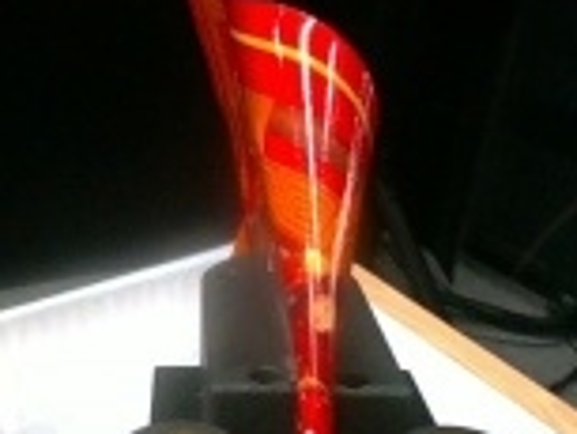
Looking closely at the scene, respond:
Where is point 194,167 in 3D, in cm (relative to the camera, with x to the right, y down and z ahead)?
(-18.6, -9.3, 158.5)

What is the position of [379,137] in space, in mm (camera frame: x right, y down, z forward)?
(191, -170, 1853)

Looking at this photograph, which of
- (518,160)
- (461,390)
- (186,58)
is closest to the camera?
(461,390)

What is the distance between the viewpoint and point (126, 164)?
147.9 centimetres

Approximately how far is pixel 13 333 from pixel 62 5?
86.9cm

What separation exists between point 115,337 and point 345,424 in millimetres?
529

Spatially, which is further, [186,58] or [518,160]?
[518,160]

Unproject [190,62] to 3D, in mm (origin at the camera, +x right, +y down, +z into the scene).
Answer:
(-179, -274, 1481)

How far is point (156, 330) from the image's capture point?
23.96 inches

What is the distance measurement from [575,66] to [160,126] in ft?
2.614

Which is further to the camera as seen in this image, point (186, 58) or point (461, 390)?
point (186, 58)

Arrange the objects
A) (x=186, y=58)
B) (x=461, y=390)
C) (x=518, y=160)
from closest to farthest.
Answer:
1. (x=461, y=390)
2. (x=186, y=58)
3. (x=518, y=160)

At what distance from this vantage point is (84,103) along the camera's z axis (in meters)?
1.375

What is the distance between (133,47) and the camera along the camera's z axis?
139.4 centimetres

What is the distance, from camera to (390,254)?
6.184 ft

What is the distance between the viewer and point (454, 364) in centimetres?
68.4

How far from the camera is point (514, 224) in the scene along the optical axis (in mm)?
1796

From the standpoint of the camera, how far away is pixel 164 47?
1.434 m

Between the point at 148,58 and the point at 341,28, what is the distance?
439 mm

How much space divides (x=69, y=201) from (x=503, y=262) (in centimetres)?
96.4

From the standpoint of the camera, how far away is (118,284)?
0.577 m

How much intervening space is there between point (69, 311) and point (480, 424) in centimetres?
31.2
